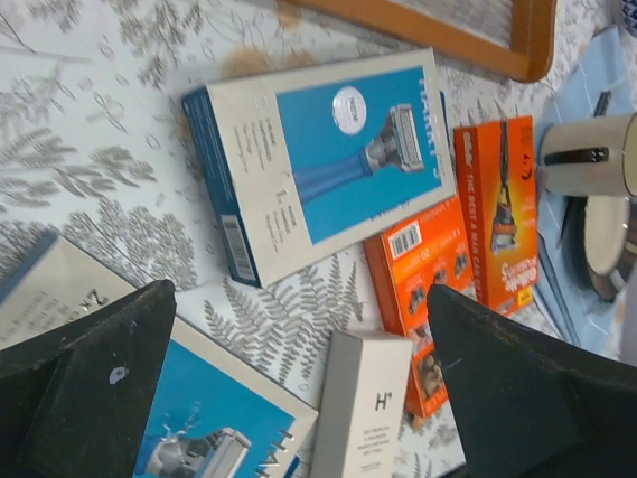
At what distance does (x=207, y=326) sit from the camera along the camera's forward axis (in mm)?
266

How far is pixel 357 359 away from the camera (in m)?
0.306

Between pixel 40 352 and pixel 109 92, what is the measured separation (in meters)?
0.176

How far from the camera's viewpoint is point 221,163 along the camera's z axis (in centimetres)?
22.7

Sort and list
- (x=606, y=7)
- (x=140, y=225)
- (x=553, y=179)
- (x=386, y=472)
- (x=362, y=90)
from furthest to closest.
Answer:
(x=606, y=7)
(x=553, y=179)
(x=386, y=472)
(x=362, y=90)
(x=140, y=225)

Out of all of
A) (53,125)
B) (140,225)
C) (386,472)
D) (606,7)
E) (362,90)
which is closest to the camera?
(53,125)

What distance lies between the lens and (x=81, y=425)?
0.284 feet

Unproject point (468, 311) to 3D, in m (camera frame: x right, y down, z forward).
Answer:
(0.039, 0.019, 0.115)

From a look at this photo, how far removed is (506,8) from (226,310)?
0.406 m

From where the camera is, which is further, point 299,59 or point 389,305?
point 389,305

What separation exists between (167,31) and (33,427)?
222mm

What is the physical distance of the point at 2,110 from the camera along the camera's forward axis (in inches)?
7.57

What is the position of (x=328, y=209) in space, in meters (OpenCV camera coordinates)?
(0.006, -0.018, 0.271)

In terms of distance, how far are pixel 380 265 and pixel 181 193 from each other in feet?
0.524

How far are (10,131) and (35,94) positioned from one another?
0.021 meters

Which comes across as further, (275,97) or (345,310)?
(345,310)

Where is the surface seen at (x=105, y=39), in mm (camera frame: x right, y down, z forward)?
(-108, -101, 217)

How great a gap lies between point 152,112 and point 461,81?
29.1 centimetres

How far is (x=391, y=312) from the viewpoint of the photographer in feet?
1.147

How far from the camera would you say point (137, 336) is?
11.6 cm

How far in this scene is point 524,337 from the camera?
3.77 inches

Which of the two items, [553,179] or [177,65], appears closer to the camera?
[177,65]

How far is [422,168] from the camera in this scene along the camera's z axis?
0.325 meters
